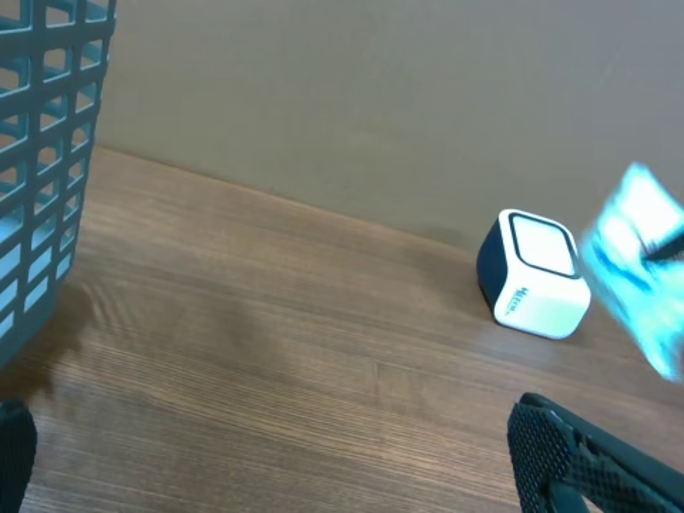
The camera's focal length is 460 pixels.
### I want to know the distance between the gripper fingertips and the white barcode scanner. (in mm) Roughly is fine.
442 millimetres

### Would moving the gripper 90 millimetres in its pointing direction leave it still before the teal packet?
yes

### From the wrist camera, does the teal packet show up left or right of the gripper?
right

